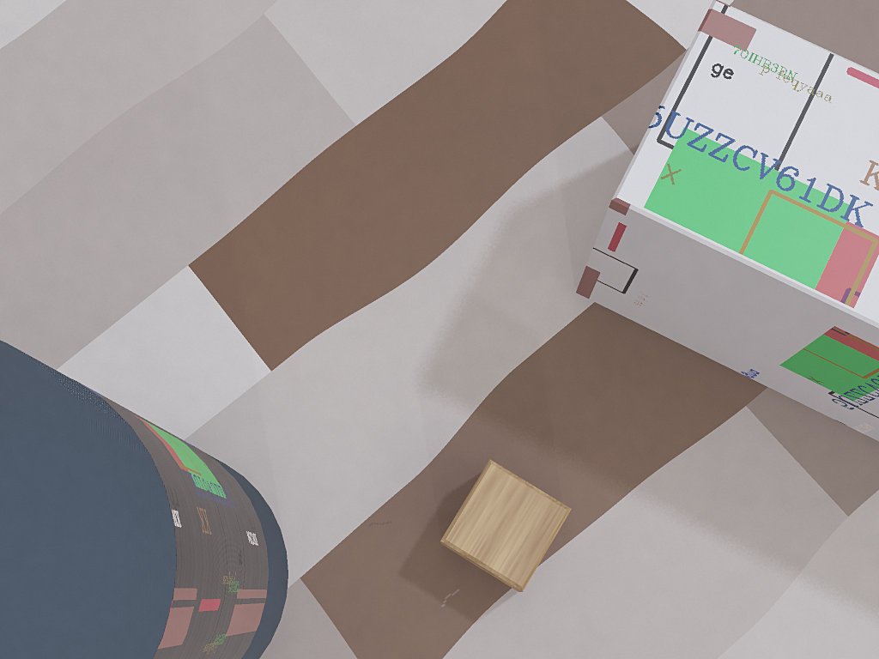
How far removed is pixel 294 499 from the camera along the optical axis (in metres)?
0.375

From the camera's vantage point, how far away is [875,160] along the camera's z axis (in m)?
0.295

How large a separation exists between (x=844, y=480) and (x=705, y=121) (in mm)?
134

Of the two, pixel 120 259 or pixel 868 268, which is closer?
pixel 868 268

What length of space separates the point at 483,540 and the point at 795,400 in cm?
10.6

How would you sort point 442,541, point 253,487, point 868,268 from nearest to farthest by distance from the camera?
point 868,268
point 442,541
point 253,487

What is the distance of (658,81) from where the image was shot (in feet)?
1.313

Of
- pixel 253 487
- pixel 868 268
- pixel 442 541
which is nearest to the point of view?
pixel 868 268

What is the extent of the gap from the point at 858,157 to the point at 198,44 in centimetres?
21.3

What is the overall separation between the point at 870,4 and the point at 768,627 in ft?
0.652

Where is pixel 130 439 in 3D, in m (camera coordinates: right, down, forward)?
(-0.053, 0.019, 0.218)

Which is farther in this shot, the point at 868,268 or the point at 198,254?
the point at 198,254

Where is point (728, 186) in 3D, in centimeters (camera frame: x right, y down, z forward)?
(6.7, -3.3, 29.4)

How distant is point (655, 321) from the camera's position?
37.2 centimetres

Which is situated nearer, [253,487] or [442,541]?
[442,541]

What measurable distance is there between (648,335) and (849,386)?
0.215 feet

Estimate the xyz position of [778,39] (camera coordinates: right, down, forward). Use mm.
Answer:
(81, -69, 302)

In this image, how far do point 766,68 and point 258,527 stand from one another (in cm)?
17.1

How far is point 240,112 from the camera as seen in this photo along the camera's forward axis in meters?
0.400

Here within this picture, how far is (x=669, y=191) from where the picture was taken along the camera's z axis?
11.58 inches

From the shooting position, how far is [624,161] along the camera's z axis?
395 millimetres

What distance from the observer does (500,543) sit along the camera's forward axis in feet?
1.134

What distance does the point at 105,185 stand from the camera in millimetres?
396
